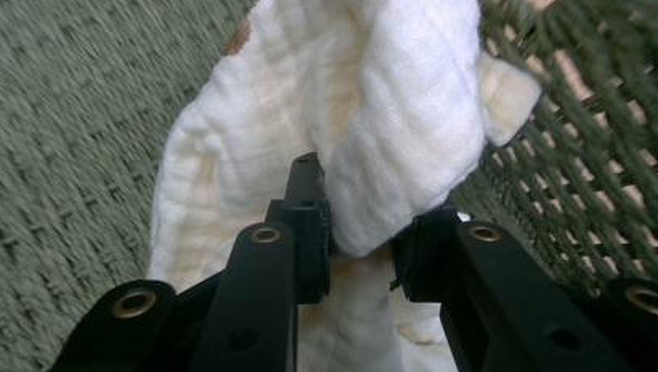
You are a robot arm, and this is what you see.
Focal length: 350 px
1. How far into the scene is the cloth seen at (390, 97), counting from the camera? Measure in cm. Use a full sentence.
Measured from the camera, the cloth seen at (390, 97) is 7.6 cm away.
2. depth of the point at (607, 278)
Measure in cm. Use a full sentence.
The depth of the point at (607, 278) is 14.2 cm.
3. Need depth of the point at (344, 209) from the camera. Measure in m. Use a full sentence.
The point at (344, 209) sits 0.088 m from the camera.
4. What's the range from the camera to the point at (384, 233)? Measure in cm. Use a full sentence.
In camera coordinates, the point at (384, 233) has a depth of 8.4 cm.
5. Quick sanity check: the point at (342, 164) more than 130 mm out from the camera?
no
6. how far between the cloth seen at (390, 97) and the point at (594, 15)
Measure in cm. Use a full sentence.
The point at (594, 15) lies at a distance from the cloth seen at (390, 97) of about 6.6 cm.
